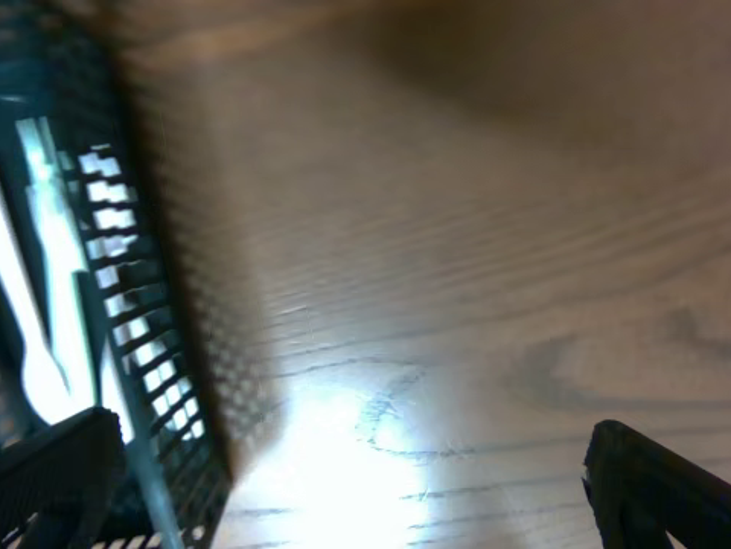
How big is the gap between the gripper tips and the white plastic utensil at (44, 383) in centimeters? Answer in JSON.
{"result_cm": 24.6}
